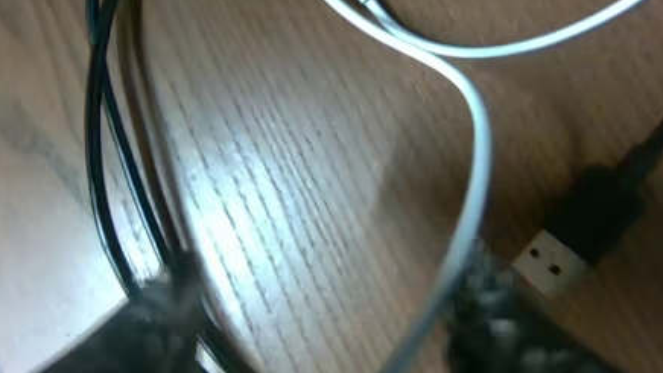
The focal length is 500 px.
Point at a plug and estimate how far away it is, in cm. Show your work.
Location: (598, 209)
Opposite edges: (531, 285), (628, 175)
Size in pixels = √((628 - 531)² + (285 - 175)²) = 147 px
True size ≈ 3.8 cm
Distance = focal length · true size / size in pixels = 500 · 3.8 / 147 = 12.9 cm
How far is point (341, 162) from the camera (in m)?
0.15
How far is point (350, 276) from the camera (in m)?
0.15
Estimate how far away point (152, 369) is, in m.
0.08
